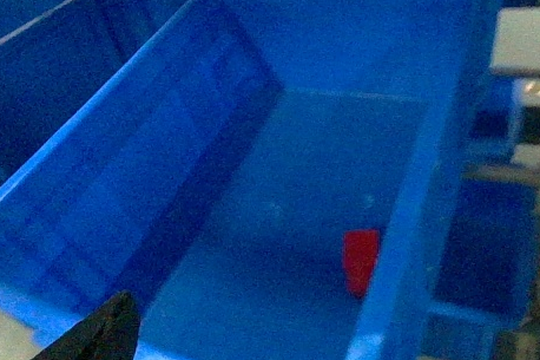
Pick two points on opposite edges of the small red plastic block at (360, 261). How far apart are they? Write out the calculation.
True size: about 5.8 cm
Edge pixels: (358, 296), (362, 230)
Size in pixels = sqrt((362 - 358)^2 + (296 - 230)^2) = 66 px
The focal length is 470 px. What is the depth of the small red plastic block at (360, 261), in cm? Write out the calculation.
Distance from the camera = focal length * true size / size in pixels = 470 * 5.8 / 66 = 41.3 cm
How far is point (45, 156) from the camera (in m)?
0.403
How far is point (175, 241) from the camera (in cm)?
51.9
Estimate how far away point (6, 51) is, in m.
0.617
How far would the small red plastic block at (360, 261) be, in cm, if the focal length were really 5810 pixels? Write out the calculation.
Distance from the camera = focal length * true size / size in pixels = 5810 * 5.8 / 66 = 510.6 cm
